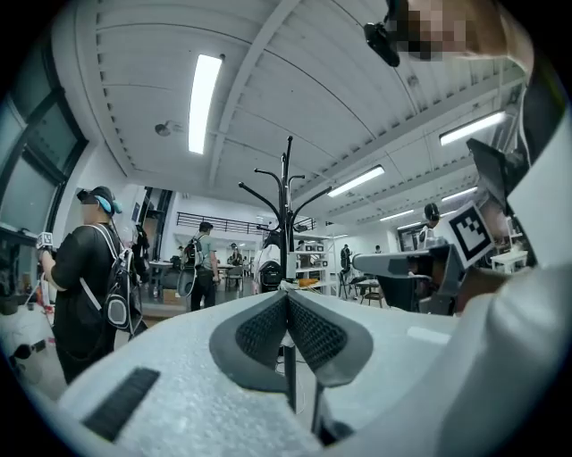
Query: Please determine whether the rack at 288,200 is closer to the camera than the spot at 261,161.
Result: Yes.
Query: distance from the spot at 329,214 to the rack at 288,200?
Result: 3.78 metres.
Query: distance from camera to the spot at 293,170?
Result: 2.45 metres.
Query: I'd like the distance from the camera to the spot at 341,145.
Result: 1.82 metres.
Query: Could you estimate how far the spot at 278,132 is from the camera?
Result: 1.62 metres.
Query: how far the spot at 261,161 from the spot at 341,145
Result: 1.33 metres.
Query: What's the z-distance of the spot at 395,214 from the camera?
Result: 3.70 metres.
